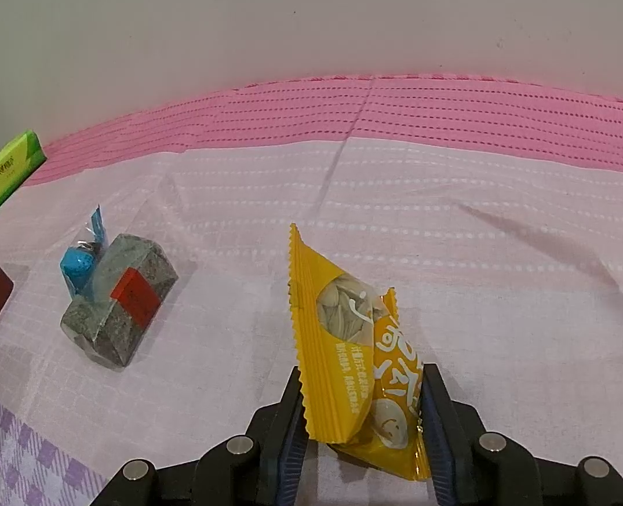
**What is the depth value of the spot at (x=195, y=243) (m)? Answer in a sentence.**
The depth at the spot at (x=195, y=243) is 0.203 metres.

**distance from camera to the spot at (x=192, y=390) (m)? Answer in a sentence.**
In camera coordinates, the spot at (x=192, y=390) has a depth of 0.136 metres.

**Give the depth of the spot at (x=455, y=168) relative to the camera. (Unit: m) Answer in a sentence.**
The spot at (x=455, y=168) has a depth from the camera of 0.210 metres.

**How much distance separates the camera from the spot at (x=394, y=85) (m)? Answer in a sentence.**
The distance between the lens and the spot at (x=394, y=85) is 0.320 metres.

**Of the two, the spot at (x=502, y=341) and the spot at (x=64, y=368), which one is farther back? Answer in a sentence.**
From the camera's viewpoint, the farther of the spot at (x=502, y=341) and the spot at (x=64, y=368) is the spot at (x=64, y=368).

